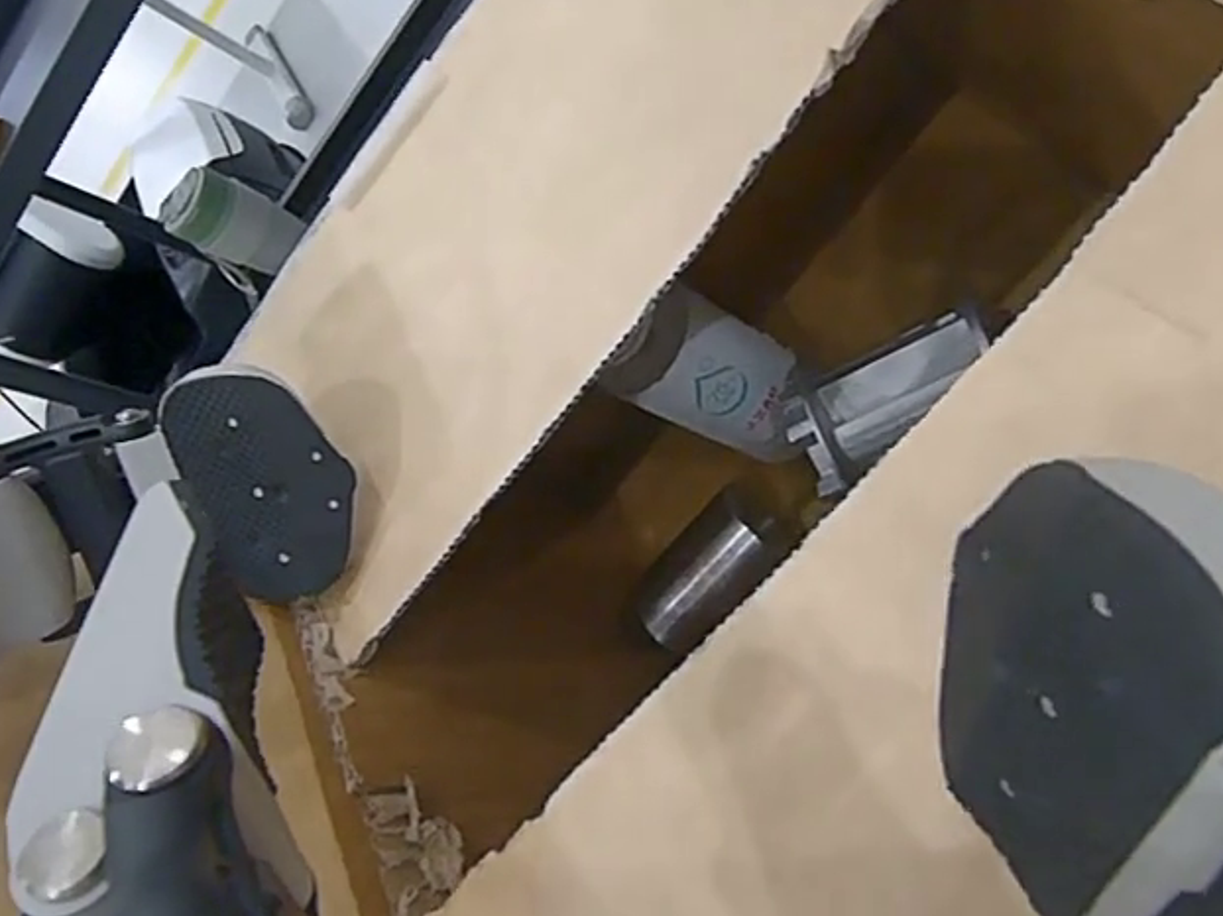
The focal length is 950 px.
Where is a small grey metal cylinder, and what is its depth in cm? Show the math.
Location: (704, 576)
Opposite edges: (646, 637), (767, 508)
Apparent span = √((767 − 646)² + (637 − 508)²) = 177 px
Actual span ≈ 5.8 cm
Distance from the camera = focal length × actual span / apparent span = 950 × 5.8 / 177 = 31.1 cm
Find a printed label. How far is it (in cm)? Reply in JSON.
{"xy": [710, 382], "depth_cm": 26.2}
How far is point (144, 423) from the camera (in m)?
0.217
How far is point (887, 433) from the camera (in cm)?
26.4
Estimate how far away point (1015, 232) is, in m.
0.314
